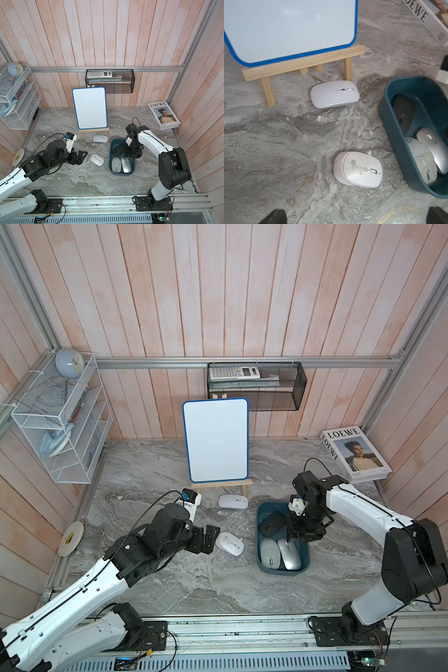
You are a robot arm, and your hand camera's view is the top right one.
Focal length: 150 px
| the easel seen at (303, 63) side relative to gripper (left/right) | left |
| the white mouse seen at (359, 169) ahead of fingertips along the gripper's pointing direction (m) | 0.149 |
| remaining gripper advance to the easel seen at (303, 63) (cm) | 21.3 |
